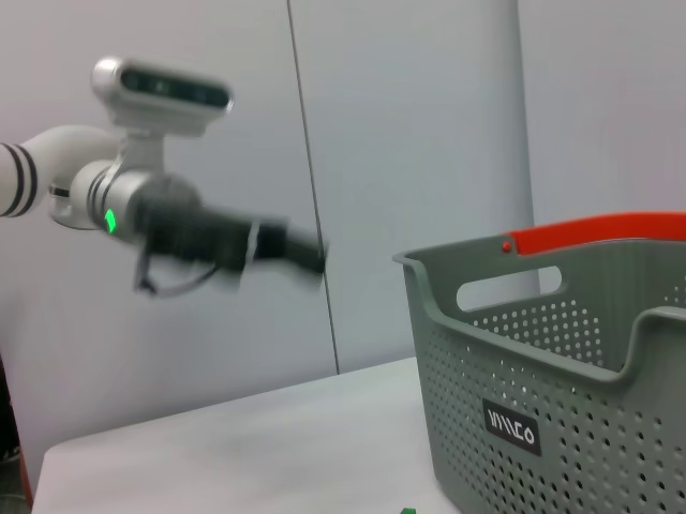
How far is the bin at column 557, row 407 from me, looking through this camera? In inches, please. Answer: ~13.7 inches.
How far is point column 493, row 297 from me, looking through this camera? In inches, please. Answer: ~38.1 inches.
How far is point column 383, row 471 from me, looking through this camera? In inches, please. Answer: ~23.3 inches.
How far is point column 317, row 486 from me, looking through this camera? In inches, please. Answer: ~22.8 inches.
How far is point column 329, row 49 from me, looking through this camera? In inches, please. Answer: ~33.3 inches.
How far is point column 547, row 94 from me, looking through this camera? In inches, please. Answer: ~34.3 inches.
